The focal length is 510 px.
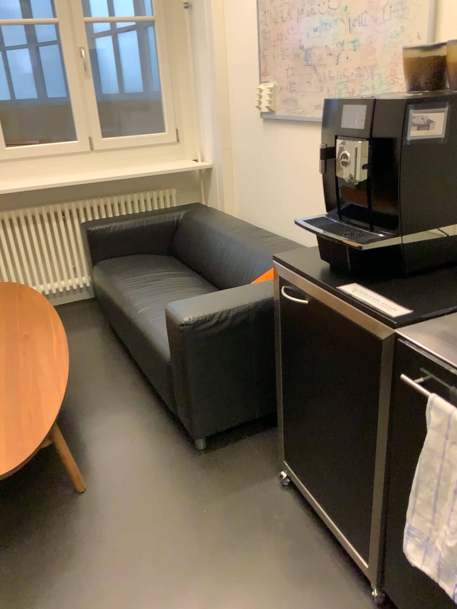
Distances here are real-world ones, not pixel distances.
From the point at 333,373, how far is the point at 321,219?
17.0 inches

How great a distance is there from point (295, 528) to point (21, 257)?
2.56m

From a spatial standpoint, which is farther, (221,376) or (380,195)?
(221,376)

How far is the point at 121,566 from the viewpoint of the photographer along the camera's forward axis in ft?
5.32

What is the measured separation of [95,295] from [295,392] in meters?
2.26

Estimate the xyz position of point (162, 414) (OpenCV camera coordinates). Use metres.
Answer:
(-0.31, 0.54, 2.37)

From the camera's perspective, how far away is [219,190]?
346 cm

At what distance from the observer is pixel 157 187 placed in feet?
11.6

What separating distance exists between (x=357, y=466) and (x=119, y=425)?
1.26m

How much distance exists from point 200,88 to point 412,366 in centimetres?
281

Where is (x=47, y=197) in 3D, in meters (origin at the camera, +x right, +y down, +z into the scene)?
(-1.15, -0.64, 3.24)

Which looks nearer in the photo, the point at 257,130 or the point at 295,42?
the point at 295,42

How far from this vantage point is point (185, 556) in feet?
5.39

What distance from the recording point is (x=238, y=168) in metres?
3.13

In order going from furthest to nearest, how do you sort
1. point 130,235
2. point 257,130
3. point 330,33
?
1. point 130,235
2. point 257,130
3. point 330,33

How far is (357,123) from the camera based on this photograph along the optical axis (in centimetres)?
127

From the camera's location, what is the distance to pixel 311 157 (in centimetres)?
231

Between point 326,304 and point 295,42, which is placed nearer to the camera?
point 326,304

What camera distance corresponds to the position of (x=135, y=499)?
74.1 inches

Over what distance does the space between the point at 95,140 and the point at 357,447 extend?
2.87 metres

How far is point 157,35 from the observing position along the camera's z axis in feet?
11.0

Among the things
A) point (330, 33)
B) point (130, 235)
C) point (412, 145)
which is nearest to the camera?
point (412, 145)

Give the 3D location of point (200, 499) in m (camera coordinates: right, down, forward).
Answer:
(-0.10, 0.74, 1.87)
